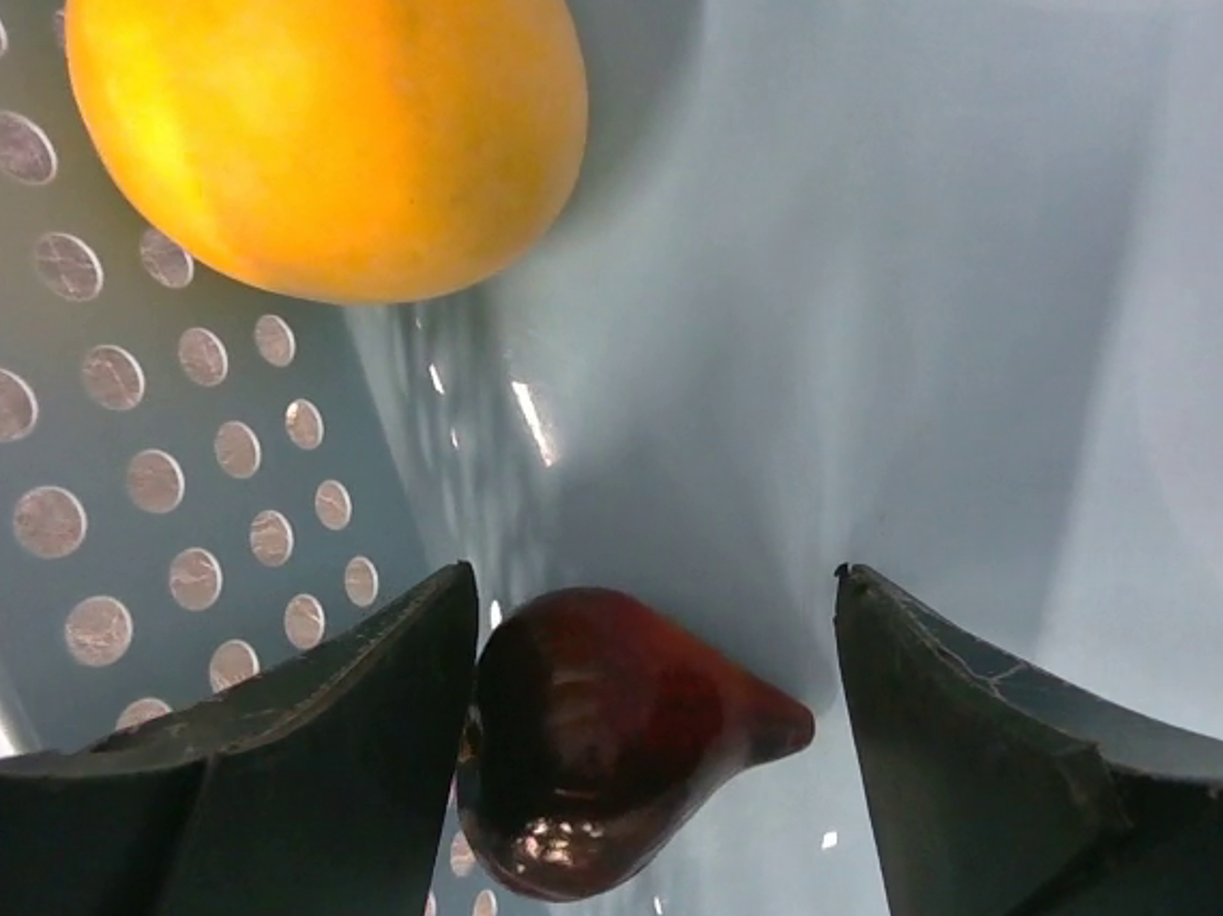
If the picture were rotated 270 degrees clockwise, would the yellow fruit located at (348,134) appear below or above the red fruit located at (610,719)? below
If the two objects switched spots, which would shift right in the camera's view, the yellow fruit located at (348,134) or the red fruit located at (610,719)? the yellow fruit
If the photo is rotated 90 degrees clockwise, which ends up farther left: the yellow fruit located at (348,134) or the red fruit located at (610,719)? the red fruit
